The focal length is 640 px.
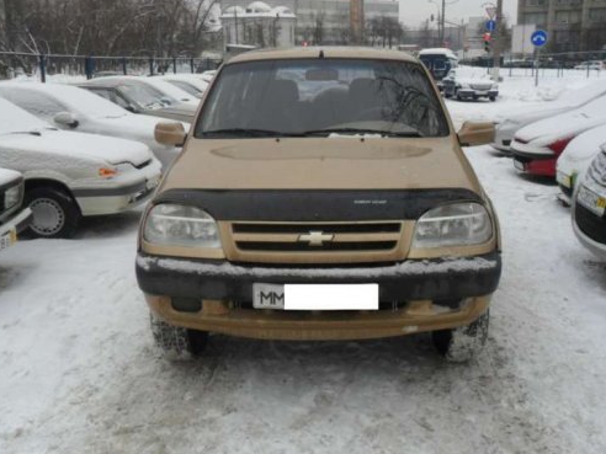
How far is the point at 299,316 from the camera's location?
3104 millimetres

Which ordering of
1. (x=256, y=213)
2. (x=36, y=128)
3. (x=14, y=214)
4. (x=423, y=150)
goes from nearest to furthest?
(x=256, y=213) < (x=423, y=150) < (x=14, y=214) < (x=36, y=128)

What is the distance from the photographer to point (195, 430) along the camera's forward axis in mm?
3072

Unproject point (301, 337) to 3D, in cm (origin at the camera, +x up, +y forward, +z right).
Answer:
(-54, 311, -1)

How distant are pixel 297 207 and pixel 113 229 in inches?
177

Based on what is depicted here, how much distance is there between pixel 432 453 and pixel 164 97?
34.8 ft

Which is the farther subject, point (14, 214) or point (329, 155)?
point (14, 214)

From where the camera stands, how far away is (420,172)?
333 centimetres

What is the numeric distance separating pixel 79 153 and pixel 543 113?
803 centimetres

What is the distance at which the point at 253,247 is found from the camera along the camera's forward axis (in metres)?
3.09

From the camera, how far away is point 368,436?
9.80 feet

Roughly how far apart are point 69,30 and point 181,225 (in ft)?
115

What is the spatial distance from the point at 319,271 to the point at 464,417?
1.03 m

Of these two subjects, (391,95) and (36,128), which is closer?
(391,95)

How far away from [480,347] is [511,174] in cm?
709

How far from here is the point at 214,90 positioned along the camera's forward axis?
4.49m

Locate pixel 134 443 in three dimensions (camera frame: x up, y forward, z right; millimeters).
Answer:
(-991, 2975, -769)

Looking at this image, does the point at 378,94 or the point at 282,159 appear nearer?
the point at 282,159

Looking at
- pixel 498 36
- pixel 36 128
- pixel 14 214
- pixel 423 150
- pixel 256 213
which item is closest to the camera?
pixel 256 213

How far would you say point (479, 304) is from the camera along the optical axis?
3.20m

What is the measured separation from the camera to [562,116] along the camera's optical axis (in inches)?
392

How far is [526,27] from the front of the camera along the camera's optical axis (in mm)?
30034

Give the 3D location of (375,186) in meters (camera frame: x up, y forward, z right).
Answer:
(0.20, 3.12, 0.35)
